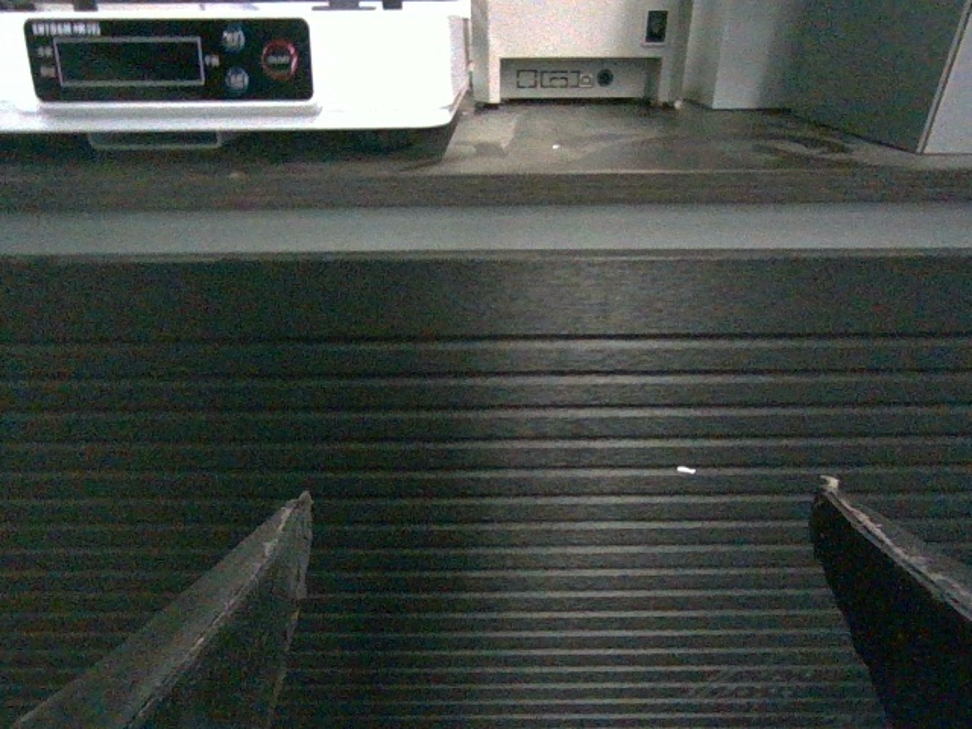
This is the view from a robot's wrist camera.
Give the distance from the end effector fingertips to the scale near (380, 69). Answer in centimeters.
27 centimeters.
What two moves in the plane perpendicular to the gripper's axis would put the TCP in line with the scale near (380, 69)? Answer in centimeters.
Left by 7 centimeters, up by 5 centimeters.
